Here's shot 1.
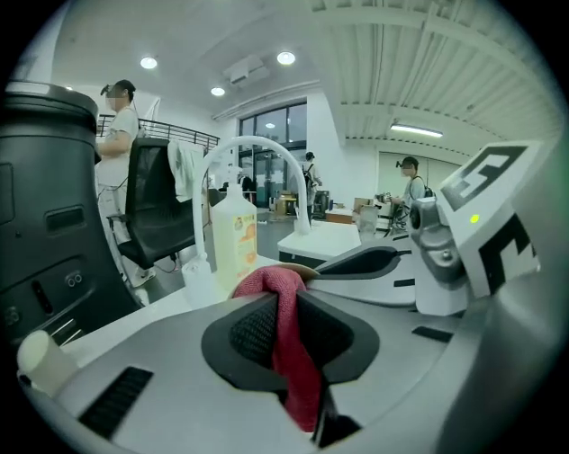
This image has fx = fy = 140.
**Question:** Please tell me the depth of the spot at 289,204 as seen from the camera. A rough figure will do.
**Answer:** 13 feet

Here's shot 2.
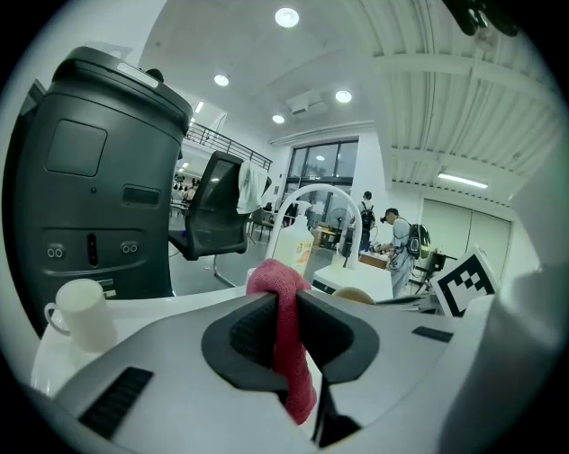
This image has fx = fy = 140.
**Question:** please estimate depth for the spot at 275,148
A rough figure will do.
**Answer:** 22 feet

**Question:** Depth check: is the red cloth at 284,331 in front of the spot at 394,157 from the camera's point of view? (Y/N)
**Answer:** Y

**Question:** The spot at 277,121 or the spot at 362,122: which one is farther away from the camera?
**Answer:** the spot at 277,121

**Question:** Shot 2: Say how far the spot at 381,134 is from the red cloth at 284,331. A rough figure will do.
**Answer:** 9 feet

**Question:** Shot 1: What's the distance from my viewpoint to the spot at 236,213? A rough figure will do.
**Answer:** 1 foot

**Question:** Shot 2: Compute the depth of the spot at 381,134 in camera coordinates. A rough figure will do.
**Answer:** 6 feet

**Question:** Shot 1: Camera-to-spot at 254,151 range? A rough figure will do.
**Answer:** 17 feet

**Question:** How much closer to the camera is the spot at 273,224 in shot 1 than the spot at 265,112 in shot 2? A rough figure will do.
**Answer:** 5 feet

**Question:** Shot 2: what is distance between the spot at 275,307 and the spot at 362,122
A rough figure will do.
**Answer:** 20 feet

